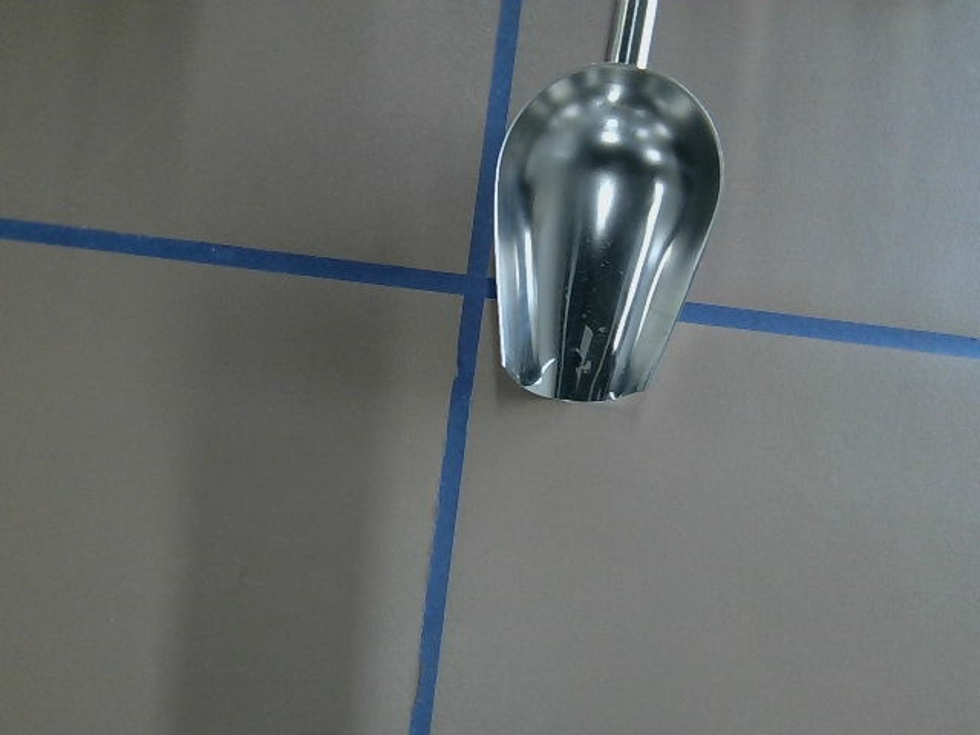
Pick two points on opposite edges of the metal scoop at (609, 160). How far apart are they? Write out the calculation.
Real span: about 17.9 cm
Edges: (603, 399), (613, 30)
Span in the image = sqrt((613 - 603)^2 + (399 - 30)^2) = 369 px
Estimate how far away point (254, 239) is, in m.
0.338
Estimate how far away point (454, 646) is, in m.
0.340
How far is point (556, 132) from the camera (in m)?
0.304
